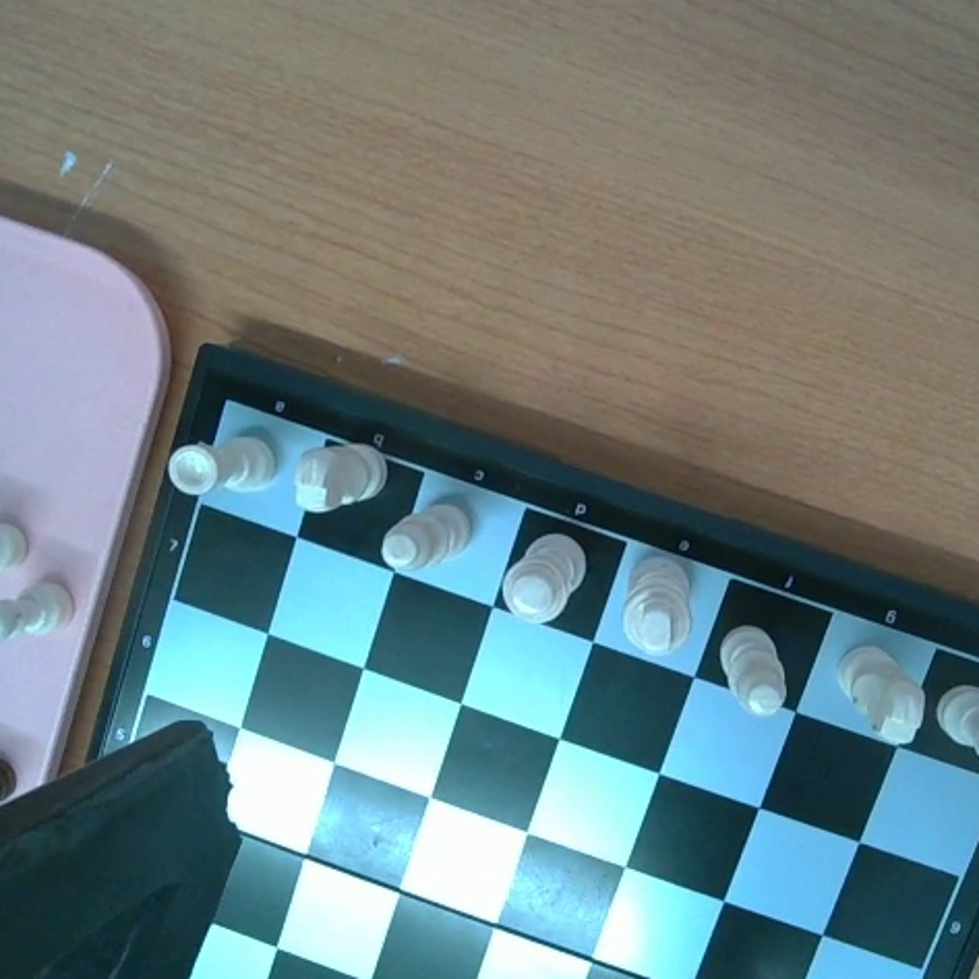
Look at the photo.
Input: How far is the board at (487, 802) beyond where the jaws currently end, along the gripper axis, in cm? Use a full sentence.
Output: For the fingertips to be even with the board at (487, 802), the arm must advance 11cm.
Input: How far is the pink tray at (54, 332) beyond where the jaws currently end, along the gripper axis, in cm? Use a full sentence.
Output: For the fingertips to be even with the pink tray at (54, 332), the arm must advance 18cm.
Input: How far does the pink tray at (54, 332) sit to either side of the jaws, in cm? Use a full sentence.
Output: The sideways correction needed to align the end effector with the pink tray at (54, 332) is 18cm left.
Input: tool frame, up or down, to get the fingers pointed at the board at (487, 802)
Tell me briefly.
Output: You'd move down.
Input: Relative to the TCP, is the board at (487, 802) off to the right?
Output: no
